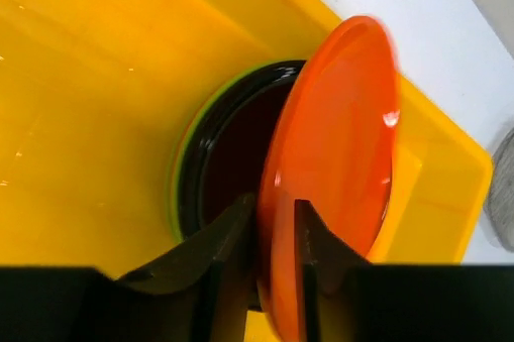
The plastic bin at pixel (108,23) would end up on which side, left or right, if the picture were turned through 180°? Right
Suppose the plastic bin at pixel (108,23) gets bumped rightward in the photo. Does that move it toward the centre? Yes
